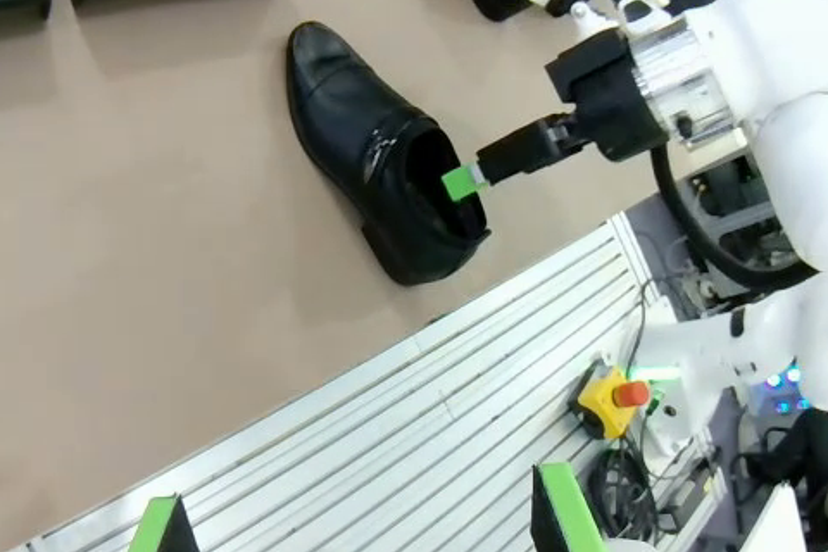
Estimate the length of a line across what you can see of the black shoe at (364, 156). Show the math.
Actual span ~ 10.2 cm
Edges: (331, 179), (427, 115)
Span in pixels = sqrt((427 - 331)**2 + (179 - 115)**2) = 115 px
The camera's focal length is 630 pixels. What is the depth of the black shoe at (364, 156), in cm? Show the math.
Depth = focal length * actual span / span in pixels = 630 * 10.2 / 115 = 55.9 cm
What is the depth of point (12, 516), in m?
0.381
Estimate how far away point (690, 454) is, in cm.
99.6
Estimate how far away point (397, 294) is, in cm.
57.9
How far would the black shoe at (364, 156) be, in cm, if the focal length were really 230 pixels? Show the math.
Depth = focal length * actual span / span in pixels = 230 * 10.2 / 115 = 20.4 cm
